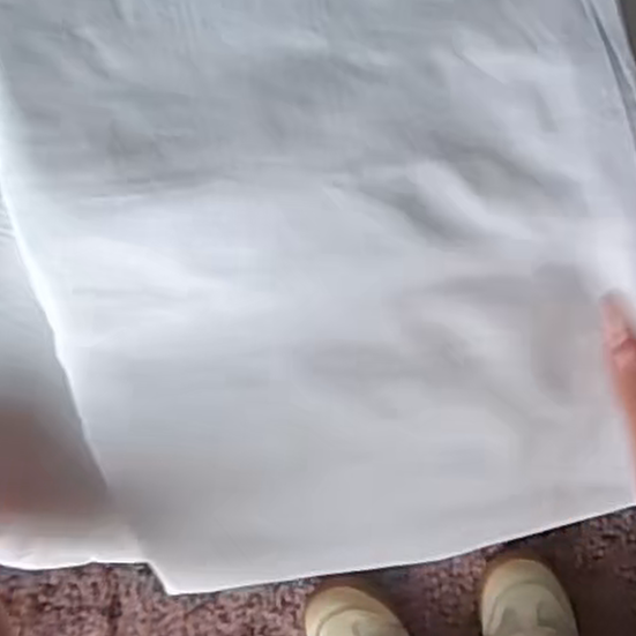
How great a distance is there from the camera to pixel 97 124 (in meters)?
0.297

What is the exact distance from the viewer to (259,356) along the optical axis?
323 millimetres

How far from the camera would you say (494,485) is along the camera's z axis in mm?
353

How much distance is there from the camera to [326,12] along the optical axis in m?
0.291

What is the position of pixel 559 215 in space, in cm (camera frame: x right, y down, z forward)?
(9.3, -4.0, 30.4)

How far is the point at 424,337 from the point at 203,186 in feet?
0.343

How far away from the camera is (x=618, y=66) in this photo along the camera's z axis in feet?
0.912

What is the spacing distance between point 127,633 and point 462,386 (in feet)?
2.127

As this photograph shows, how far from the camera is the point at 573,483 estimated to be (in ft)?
1.194

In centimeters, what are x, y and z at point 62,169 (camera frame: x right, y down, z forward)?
(-9.3, -5.6, 29.8)

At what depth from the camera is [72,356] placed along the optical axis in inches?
12.85

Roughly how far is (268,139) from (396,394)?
0.116 metres

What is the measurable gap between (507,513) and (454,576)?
53.0cm

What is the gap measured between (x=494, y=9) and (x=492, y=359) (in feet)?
0.449

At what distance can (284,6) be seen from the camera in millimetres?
293

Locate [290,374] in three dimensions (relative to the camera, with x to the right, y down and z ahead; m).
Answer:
(-0.010, 0.021, 0.328)

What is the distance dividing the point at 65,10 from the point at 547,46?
0.178 metres

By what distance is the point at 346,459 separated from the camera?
1.139 feet
